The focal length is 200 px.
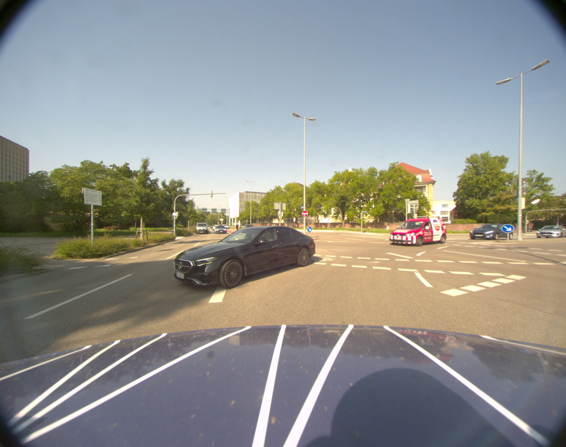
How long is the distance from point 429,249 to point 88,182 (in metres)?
29.5

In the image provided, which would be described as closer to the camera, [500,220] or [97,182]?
[97,182]

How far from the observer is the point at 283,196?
7462 centimetres

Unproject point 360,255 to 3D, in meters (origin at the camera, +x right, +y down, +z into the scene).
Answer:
(3.93, 1.50, 10.23)

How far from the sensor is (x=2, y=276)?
590 cm

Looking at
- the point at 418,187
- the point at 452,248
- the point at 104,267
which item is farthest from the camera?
the point at 418,187

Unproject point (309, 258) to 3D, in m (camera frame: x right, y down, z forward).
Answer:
(0.91, 1.20, 7.23)

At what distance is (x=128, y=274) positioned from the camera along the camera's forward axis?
696cm

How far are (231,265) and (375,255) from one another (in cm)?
771

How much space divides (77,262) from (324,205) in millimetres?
60391

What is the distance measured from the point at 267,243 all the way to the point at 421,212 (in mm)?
60000

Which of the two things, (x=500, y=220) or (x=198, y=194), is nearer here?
(x=198, y=194)

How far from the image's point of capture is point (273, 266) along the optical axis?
554cm

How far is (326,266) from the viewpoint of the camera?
25.3ft

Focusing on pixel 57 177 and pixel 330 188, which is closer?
pixel 57 177

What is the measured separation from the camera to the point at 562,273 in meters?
6.06

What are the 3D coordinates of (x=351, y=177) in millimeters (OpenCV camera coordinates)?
(19582, -14078, 57633)

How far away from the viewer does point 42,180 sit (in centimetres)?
1694

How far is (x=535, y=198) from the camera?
153ft

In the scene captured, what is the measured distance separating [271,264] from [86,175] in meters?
24.6

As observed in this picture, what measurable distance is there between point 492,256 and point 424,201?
168 feet

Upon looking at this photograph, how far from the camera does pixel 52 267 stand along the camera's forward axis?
7.90 meters

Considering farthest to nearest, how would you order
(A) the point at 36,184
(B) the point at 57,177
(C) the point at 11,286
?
1. (B) the point at 57,177
2. (A) the point at 36,184
3. (C) the point at 11,286
